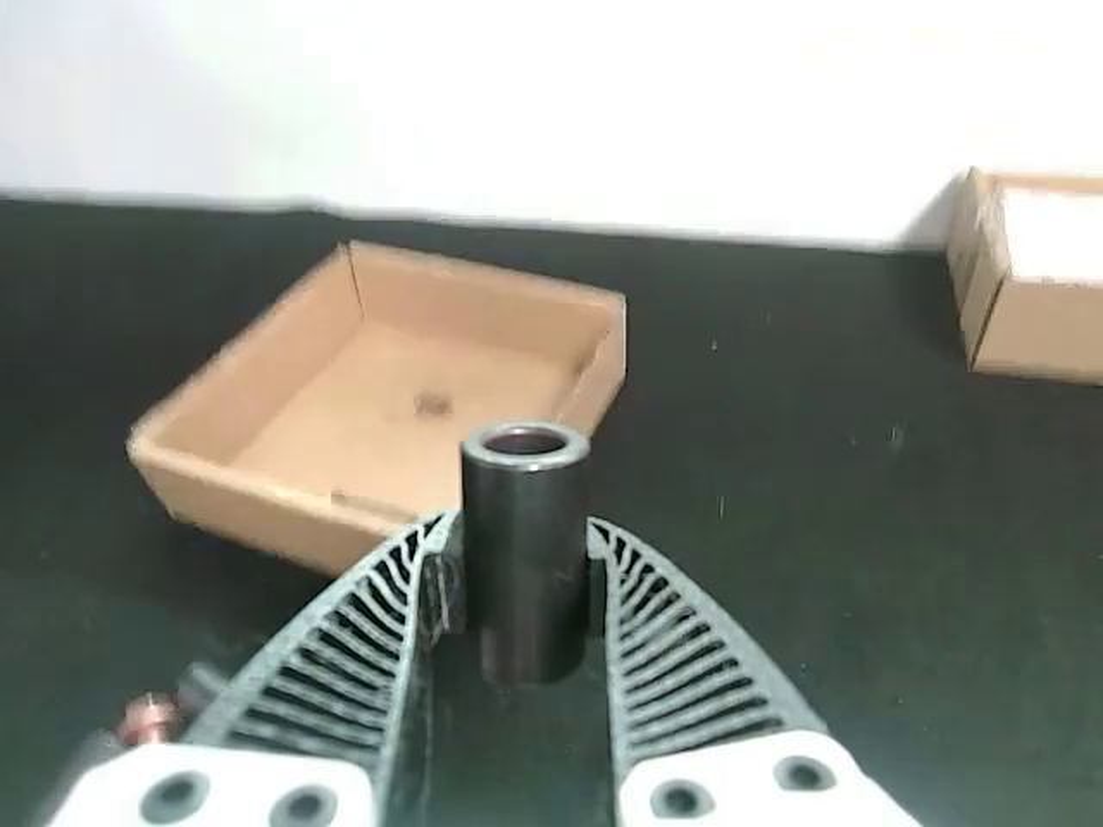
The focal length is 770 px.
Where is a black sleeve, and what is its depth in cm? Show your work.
Location: (523, 485)
Edge pixels: (525, 422), (525, 684)
Size in pixels = 684 − 422 = 262 px
Real size ≈ 4.1 cm
Depth = focal length × real size / size in pixels = 770 × 4.1 / 262 = 12.0 cm
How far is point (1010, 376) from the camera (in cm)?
37.3
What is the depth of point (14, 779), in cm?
24.7
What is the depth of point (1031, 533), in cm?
30.3
